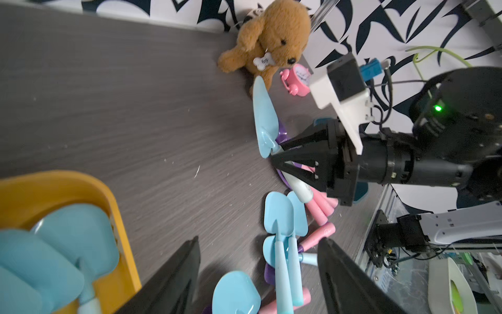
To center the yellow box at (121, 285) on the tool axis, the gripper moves 15.7 cm left and 13.4 cm down.
